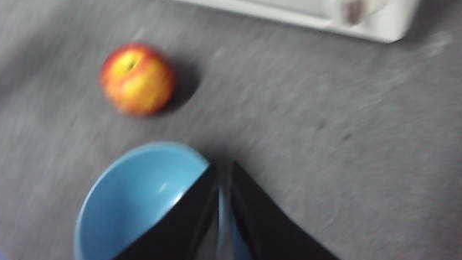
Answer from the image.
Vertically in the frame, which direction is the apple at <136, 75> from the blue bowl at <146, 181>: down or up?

up

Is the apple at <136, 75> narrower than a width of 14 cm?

Yes

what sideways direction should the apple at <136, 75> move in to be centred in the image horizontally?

right

